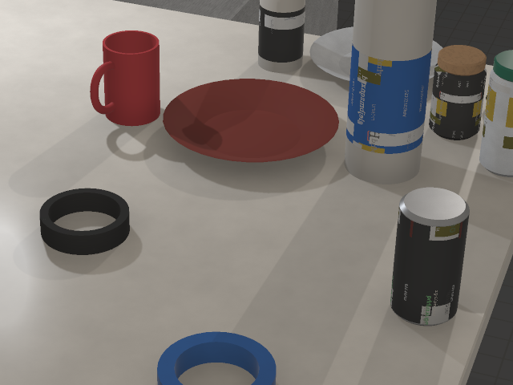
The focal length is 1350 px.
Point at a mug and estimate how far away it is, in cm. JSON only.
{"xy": [129, 79], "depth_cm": 160.5}
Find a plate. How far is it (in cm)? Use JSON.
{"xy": [251, 120], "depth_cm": 164.9}
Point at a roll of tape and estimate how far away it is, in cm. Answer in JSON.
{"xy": [89, 237], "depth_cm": 138.9}
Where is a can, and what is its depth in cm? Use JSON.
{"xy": [429, 256], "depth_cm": 126.2}
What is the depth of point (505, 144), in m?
1.529
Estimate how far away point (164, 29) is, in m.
1.880
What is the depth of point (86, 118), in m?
1.653
